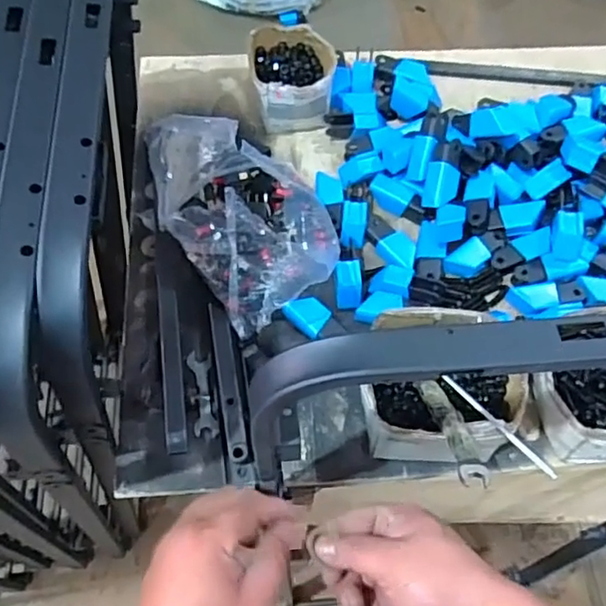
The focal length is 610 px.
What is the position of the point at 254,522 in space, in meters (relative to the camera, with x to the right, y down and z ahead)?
(-0.034, 0.154, 0.427)

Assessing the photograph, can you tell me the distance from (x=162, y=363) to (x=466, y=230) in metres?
0.380

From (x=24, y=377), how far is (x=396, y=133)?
577 mm

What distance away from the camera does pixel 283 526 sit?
0.442 metres

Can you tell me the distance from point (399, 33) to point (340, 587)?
2.024m

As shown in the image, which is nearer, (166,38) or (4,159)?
(4,159)

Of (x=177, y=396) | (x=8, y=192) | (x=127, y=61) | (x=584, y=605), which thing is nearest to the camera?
(x=8, y=192)

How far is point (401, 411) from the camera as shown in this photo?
2.067ft

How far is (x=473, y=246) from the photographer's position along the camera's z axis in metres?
0.721

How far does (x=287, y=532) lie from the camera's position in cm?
44.0

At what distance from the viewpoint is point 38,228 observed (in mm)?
404

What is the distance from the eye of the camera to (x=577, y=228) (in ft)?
2.260

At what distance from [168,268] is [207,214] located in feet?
0.259

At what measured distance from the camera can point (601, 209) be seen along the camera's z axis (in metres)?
0.735

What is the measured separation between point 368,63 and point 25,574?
113.6 cm

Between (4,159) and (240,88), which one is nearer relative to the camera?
(4,159)

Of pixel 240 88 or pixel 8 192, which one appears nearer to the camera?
pixel 8 192

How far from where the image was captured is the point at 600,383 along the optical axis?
0.605 meters

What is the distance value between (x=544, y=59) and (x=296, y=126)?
1.220 feet

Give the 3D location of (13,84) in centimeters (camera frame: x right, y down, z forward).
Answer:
(-22.0, -16.6, 46.3)

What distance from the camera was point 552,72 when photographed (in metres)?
0.866

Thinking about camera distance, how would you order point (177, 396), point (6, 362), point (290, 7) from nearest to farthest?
point (6, 362), point (177, 396), point (290, 7)

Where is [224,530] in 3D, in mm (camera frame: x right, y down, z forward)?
(-52, 152, 406)
